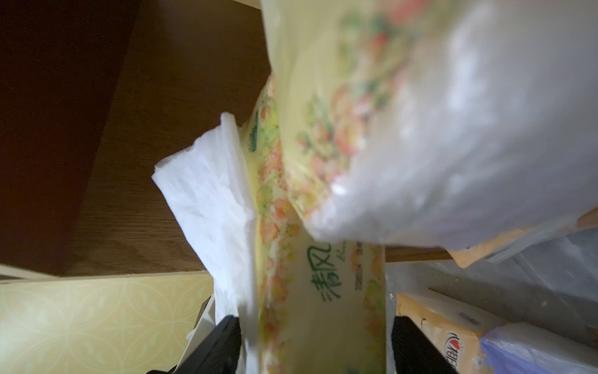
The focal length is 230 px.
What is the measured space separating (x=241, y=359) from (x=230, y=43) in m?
0.246

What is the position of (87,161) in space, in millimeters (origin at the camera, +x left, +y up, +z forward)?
(128, 14, 149)

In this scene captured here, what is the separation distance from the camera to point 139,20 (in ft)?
0.685

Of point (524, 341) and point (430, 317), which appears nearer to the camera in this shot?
point (524, 341)

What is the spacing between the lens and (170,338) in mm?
548

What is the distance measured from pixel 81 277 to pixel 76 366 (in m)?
0.586

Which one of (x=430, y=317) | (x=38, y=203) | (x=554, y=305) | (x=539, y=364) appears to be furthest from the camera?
(x=430, y=317)

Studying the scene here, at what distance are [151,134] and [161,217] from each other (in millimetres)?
59

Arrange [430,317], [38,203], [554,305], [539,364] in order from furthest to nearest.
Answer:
[430,317]
[554,305]
[539,364]
[38,203]

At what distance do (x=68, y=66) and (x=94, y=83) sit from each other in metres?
0.020

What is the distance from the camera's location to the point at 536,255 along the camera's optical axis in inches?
6.73

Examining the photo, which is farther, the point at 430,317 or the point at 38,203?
the point at 430,317

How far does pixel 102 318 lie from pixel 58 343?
0.083 meters

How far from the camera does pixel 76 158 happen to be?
0.455 ft

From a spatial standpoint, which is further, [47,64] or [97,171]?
[97,171]

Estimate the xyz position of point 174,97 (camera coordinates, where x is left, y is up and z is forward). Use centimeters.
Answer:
(9.9, 6.7, 19.5)

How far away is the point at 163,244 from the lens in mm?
154

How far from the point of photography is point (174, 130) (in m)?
0.185

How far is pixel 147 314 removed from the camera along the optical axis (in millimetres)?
533

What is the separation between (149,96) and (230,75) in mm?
70

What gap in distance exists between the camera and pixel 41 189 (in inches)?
4.48

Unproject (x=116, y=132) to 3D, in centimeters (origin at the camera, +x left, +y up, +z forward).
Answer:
(12.5, 3.4, 16.9)

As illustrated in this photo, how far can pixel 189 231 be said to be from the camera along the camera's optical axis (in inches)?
4.60
